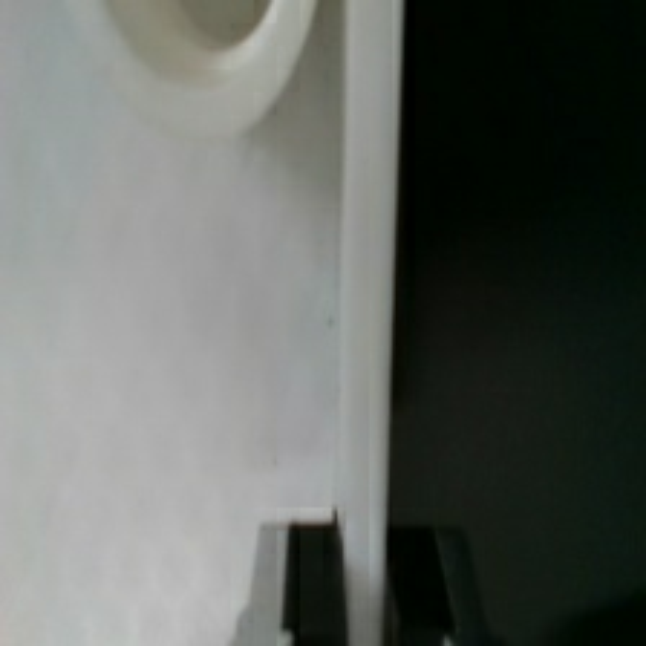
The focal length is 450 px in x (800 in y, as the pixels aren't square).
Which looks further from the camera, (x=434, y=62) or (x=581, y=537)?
(x=581, y=537)

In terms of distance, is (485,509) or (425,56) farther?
(485,509)

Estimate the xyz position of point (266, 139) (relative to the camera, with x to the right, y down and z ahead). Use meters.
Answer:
(-0.013, -0.021, 0.098)

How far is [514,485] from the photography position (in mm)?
105

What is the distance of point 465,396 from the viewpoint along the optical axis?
10.0 cm

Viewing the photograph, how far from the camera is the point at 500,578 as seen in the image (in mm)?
110

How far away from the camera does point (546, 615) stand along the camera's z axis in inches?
4.42

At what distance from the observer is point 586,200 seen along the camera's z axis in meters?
0.09

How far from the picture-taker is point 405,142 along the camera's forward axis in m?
0.09

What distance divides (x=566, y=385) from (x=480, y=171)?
0.113ft

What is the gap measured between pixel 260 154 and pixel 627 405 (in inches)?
3.40

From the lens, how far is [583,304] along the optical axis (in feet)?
0.32

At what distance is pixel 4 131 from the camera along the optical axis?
0.10 metres

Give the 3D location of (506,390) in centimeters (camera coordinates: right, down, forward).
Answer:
(3.9, 0.9, 10.0)

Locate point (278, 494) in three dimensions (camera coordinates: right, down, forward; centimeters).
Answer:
(-1.2, 2.5, 11.3)

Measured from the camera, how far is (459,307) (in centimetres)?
9.6

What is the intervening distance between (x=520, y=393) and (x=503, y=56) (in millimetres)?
41

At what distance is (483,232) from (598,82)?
1.02 inches

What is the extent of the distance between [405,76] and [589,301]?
0.157ft
